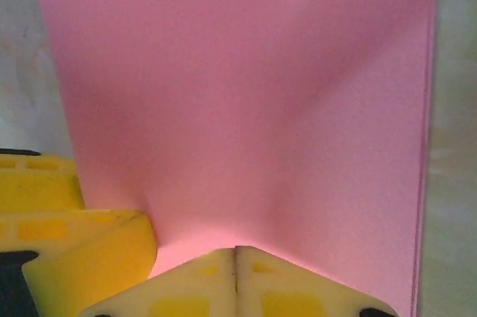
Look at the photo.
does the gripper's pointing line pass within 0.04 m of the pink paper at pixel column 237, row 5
no
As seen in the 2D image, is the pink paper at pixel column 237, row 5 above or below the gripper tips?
above
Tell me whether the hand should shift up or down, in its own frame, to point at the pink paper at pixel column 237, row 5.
up
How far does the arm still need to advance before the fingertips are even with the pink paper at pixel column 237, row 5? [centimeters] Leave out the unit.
2.0
